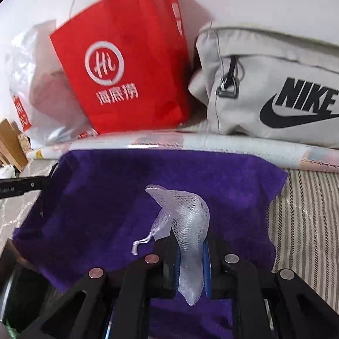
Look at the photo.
In this picture, how far from the camera is the red paper bag at (128, 66)? (in inches)
10.1 inches
Could you figure out which of the surface at (68, 179) and the surface at (221, 25) is farther away?
the surface at (68, 179)
Compare the grey Nike bag at (290, 90) with the striped bed at (334, 227): which one is closer to the camera?
the striped bed
Which is the more distant of the surface at (251, 52) and the surface at (119, 155)?
the surface at (119, 155)
What distance is the surface at (271, 288) from the camera at? (in inches)
2.1 inches
Checking: how far is the surface at (265, 236) from my camera right now? (in inches)
5.2 inches
